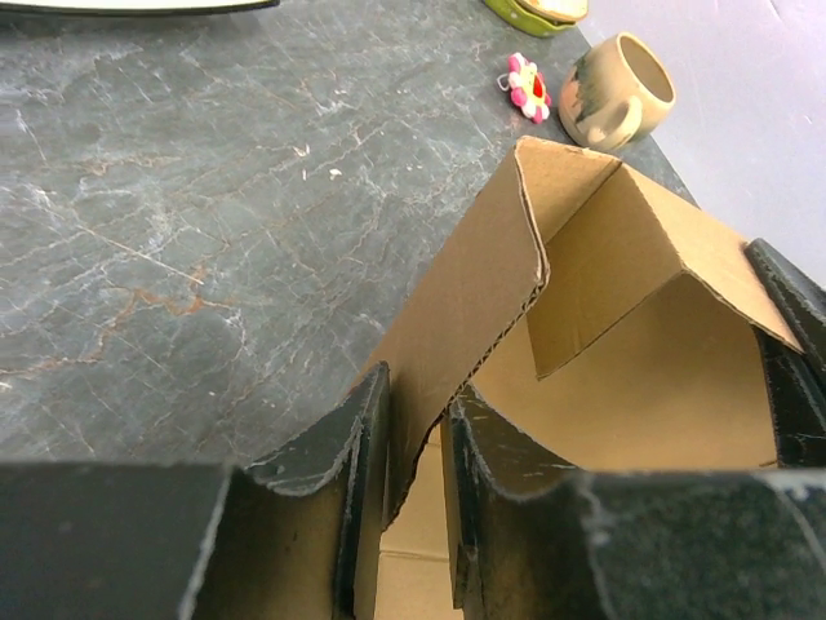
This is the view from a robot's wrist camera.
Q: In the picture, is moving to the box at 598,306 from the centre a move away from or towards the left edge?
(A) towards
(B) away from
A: (B)
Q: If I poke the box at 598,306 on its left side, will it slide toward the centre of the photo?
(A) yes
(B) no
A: (B)
